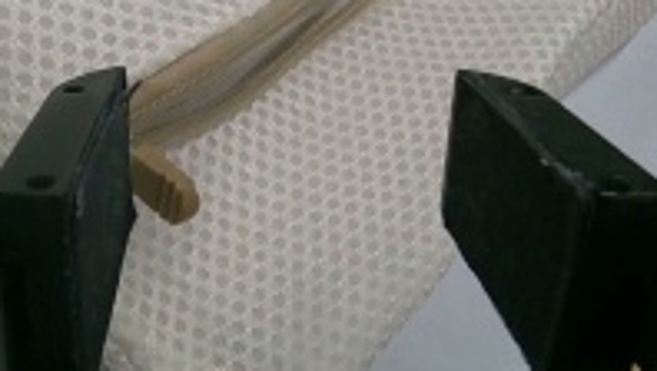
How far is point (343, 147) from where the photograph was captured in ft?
0.598

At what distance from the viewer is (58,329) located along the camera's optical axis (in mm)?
76

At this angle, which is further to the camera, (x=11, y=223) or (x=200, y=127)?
(x=200, y=127)

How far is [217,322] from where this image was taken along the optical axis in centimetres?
15.4

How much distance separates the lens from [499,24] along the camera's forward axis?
20.9 cm

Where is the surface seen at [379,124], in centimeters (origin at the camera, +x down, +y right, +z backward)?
(-1.6, 1.2, -18.8)

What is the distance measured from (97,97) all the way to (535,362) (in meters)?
0.064

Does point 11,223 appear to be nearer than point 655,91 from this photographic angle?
Yes

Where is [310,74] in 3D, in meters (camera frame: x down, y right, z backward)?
(-0.029, -0.005, -0.184)

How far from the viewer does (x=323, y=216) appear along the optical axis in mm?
173

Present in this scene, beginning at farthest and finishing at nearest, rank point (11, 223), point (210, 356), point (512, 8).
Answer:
point (512, 8), point (210, 356), point (11, 223)

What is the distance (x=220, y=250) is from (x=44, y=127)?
0.258ft

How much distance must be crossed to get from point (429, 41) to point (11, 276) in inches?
5.87

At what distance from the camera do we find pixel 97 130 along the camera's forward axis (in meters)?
0.088

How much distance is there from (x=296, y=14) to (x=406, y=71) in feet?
0.114

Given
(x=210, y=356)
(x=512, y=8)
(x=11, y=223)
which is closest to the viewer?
(x=11, y=223)

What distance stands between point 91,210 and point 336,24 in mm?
120

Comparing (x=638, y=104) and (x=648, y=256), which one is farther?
(x=638, y=104)

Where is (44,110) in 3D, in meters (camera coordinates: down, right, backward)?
(-0.010, -0.037, -0.091)

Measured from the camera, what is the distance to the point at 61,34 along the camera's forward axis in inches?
5.81

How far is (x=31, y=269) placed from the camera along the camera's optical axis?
0.241 ft

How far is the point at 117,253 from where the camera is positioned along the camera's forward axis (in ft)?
0.319

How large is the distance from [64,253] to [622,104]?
0.668 ft
